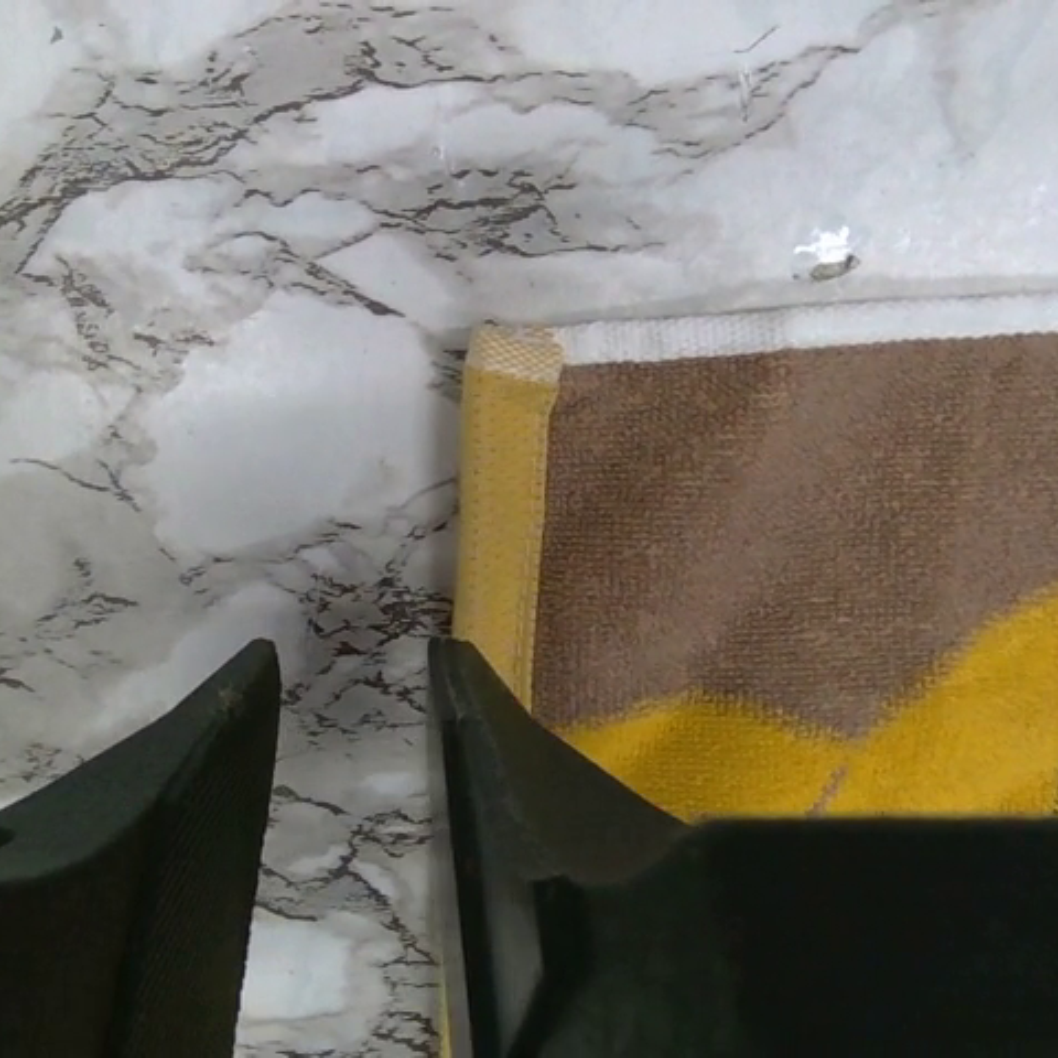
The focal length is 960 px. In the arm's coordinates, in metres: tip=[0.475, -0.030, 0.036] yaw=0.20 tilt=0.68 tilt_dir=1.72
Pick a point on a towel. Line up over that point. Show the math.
Towel: pixel (893, 545)
Spot straight below the gripper: (350, 626)
Gap right in the picture: about 0.095 m
Gap up in the picture: about 0.013 m
Picture right, in the arm's axes = (cos(yaw), sin(yaw)) = (cos(0.20), sin(0.20)) = (0.980, 0.199)
Picture up, in the arm's axes = (-sin(yaw), cos(yaw)) = (-0.199, 0.980)
Move = gap right * picture right + gap up * picture up = 0.095 * (0.980, 0.199) + 0.013 * (-0.199, 0.980) = (0.091, 0.032) m
New position = tip + move = (0.475, -0.030) + (0.091, 0.032) = (0.566, 0.002) m
Length of the move = sqrt(0.091^2 + 0.032^2) = 0.096 m
Already lined up (within 0.02 m)? 0.096 >= 0.02, so no
